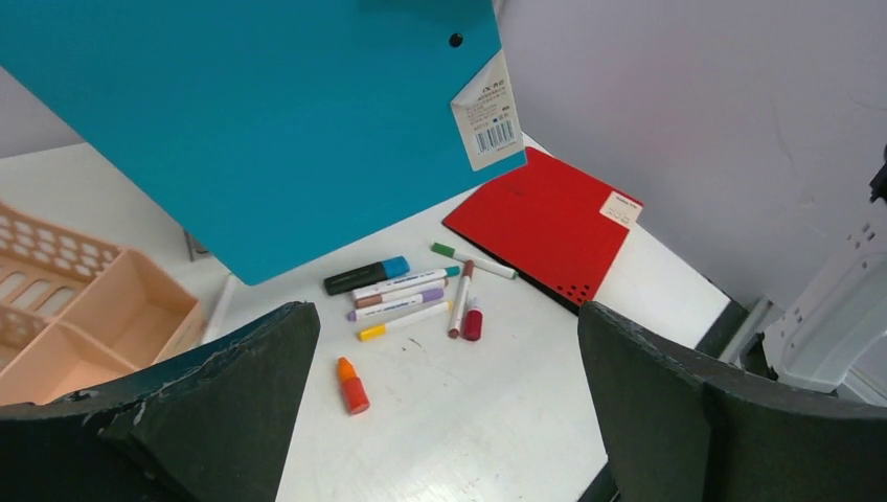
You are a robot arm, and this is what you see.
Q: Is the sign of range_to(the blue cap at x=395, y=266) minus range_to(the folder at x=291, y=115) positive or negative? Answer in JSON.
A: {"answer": "positive"}
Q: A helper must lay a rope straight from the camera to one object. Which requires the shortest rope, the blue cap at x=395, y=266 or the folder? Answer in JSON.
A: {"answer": "the folder"}
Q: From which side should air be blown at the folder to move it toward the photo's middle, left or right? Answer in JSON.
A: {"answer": "left"}
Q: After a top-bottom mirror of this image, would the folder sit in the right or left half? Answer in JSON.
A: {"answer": "left"}
